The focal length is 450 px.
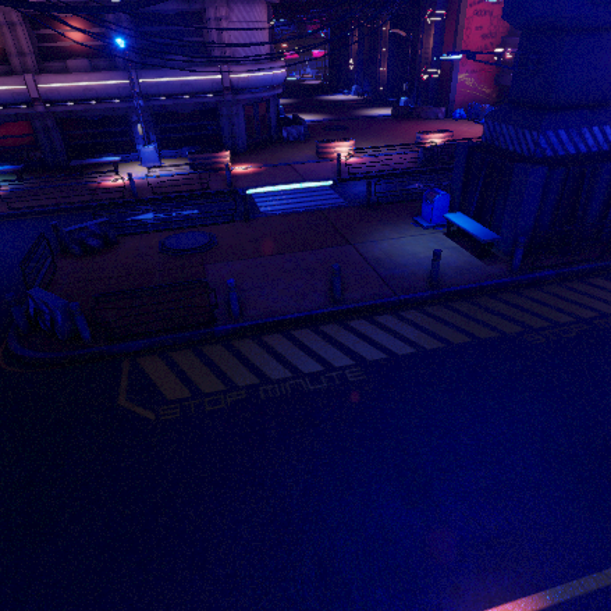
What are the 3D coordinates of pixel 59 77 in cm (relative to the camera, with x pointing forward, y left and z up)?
(2391, 1254, 1157)

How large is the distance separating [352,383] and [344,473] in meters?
2.38

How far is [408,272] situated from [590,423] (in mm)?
6618

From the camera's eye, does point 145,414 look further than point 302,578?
Yes

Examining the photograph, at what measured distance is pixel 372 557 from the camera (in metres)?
6.13

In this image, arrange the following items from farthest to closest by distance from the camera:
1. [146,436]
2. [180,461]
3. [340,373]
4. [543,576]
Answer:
1. [340,373]
2. [146,436]
3. [180,461]
4. [543,576]

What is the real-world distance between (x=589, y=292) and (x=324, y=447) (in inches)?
364

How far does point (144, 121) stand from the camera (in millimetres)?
26499

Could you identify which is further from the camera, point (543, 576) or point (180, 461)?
point (180, 461)

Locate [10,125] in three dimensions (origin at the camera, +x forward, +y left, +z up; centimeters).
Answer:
(2536, 1600, 967)

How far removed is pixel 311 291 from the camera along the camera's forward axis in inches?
498

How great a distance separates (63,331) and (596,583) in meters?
11.5

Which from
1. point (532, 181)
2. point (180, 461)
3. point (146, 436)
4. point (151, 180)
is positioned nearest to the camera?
point (180, 461)

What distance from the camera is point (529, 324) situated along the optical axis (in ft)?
36.3

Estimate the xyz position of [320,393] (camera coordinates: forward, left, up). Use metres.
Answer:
(9.21, -0.33, -1.85)

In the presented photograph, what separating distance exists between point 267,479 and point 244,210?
12.2 meters

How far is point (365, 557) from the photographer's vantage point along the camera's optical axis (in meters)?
6.14

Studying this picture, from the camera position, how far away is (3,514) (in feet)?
23.2

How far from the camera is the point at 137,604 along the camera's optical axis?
5.75 m

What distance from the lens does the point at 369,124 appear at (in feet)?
117

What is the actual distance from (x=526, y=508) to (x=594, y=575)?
1.16 m

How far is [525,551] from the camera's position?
608cm

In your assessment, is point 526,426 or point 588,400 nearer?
point 526,426
